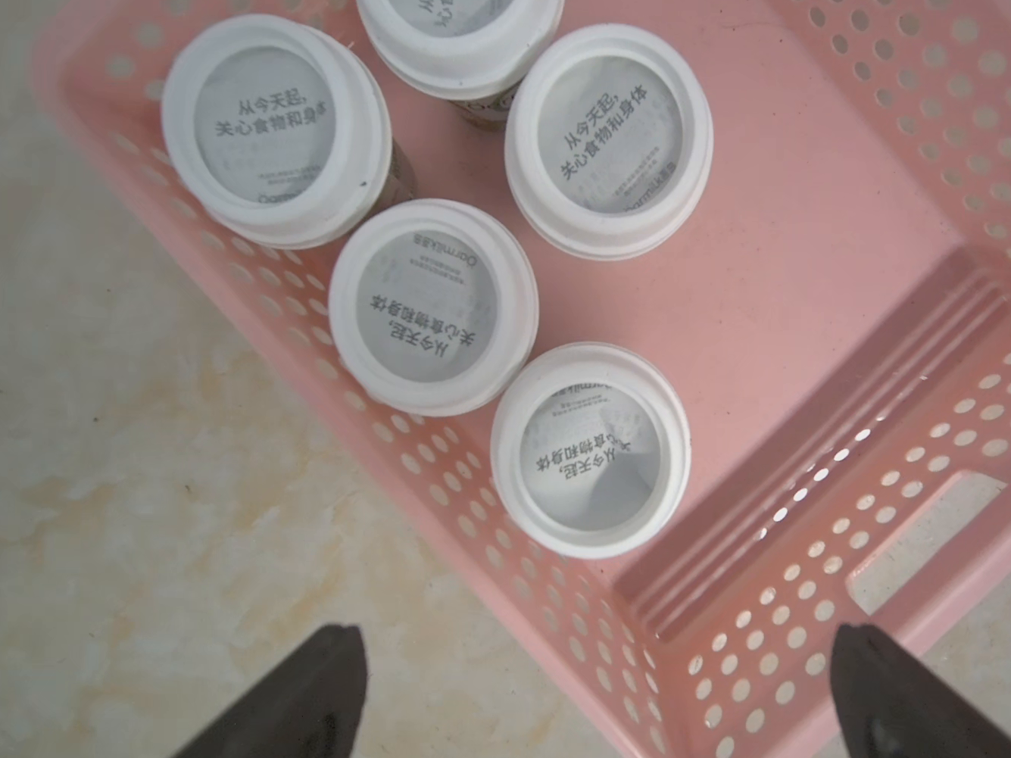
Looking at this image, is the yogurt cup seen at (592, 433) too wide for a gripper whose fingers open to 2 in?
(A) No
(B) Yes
B
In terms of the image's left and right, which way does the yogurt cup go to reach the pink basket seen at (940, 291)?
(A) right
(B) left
A
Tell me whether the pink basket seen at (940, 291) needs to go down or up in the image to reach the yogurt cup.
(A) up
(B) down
B
